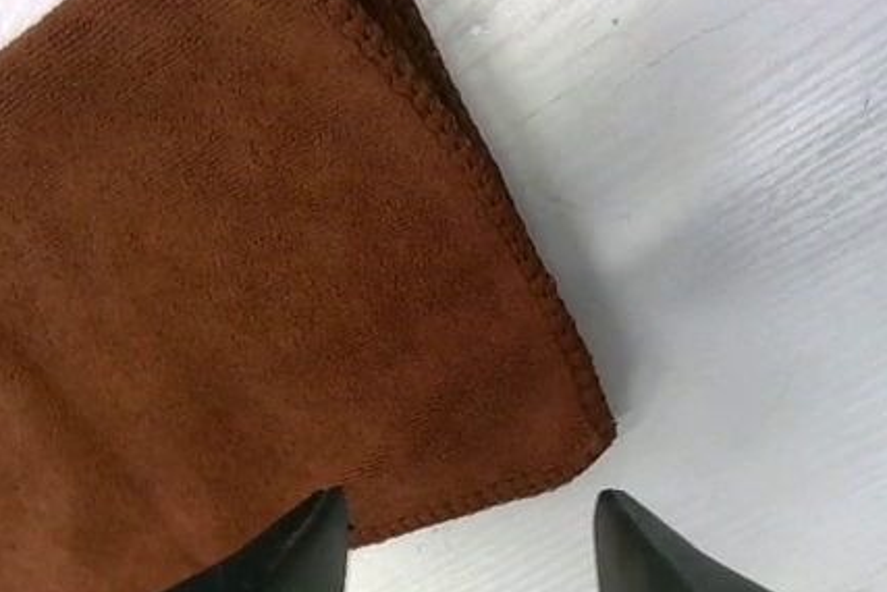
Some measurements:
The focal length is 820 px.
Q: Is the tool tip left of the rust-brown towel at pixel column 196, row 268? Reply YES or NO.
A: NO
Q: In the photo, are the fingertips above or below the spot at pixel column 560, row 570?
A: above
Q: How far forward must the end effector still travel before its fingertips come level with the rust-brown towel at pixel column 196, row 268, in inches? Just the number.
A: 2.7
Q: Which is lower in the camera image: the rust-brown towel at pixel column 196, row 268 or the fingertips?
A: the fingertips
